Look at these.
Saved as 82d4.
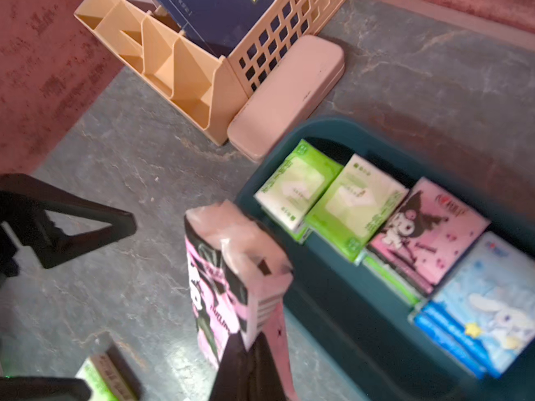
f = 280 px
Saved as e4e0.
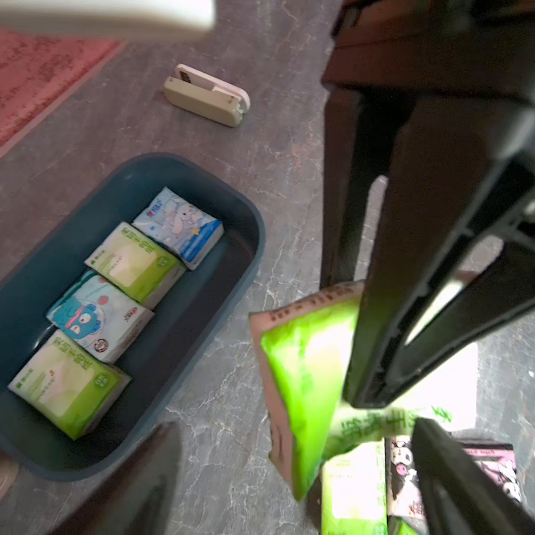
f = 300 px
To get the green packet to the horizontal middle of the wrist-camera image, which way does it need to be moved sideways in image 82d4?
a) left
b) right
a) left
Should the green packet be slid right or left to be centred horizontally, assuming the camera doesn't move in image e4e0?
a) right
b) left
a) right
